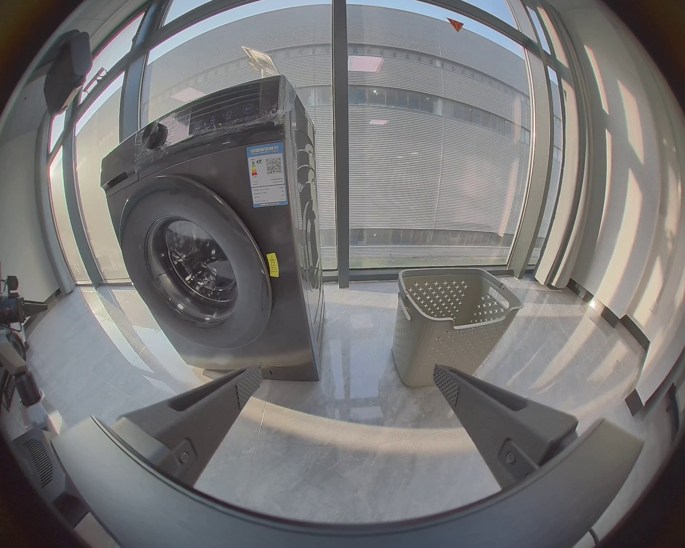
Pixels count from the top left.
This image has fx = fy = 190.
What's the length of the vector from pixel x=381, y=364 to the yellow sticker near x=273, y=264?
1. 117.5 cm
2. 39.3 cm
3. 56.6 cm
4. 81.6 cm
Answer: 3
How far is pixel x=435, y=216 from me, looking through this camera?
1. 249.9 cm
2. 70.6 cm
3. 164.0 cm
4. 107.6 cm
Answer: 4
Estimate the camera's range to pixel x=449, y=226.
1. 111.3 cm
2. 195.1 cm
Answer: 1
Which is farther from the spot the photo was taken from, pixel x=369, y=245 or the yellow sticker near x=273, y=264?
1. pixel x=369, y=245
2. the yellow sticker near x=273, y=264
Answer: 1
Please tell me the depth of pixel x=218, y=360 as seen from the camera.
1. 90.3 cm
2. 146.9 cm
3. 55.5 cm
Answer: 3
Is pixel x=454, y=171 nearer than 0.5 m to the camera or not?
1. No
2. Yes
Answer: 1
